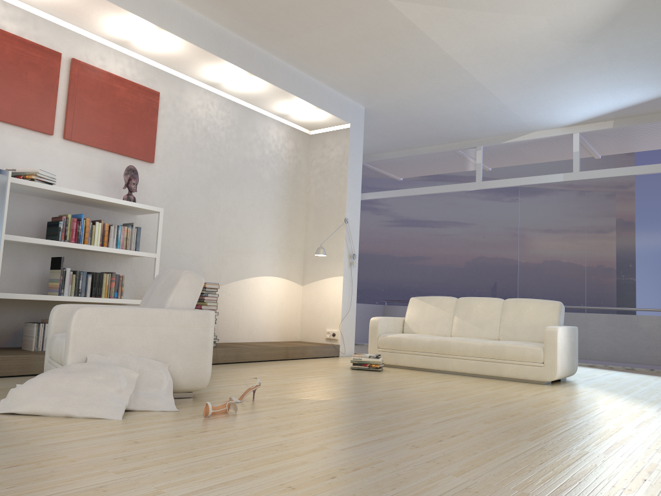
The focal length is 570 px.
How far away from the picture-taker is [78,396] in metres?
3.04

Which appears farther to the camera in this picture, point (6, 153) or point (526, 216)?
point (526, 216)

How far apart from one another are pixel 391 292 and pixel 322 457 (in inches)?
469

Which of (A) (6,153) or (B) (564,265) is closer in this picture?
(A) (6,153)

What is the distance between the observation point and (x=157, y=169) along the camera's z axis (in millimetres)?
6272

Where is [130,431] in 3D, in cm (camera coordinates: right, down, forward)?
(-95, 87, 272)

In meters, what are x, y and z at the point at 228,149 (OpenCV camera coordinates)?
(-1.27, -1.23, 7.12)

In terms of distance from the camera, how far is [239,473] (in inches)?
84.0

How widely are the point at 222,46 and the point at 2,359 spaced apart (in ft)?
12.3

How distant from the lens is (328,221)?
8070mm

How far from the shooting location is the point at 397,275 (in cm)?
1428

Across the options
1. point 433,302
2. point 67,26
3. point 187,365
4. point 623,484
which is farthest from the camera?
point 433,302

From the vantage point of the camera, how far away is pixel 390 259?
1432 centimetres

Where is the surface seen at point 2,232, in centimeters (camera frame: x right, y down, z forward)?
(-248, -12, 432)

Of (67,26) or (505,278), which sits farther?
(505,278)

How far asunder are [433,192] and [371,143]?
1397mm

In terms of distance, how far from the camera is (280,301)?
783 centimetres

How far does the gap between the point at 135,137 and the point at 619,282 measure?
671 centimetres

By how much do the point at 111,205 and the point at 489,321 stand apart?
424cm

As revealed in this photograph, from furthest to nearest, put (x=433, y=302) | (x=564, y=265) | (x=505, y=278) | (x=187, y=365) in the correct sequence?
(x=505, y=278) > (x=564, y=265) > (x=433, y=302) > (x=187, y=365)

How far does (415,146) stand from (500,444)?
25.8 feet

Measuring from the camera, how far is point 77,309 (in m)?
3.33

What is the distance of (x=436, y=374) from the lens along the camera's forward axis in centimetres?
607
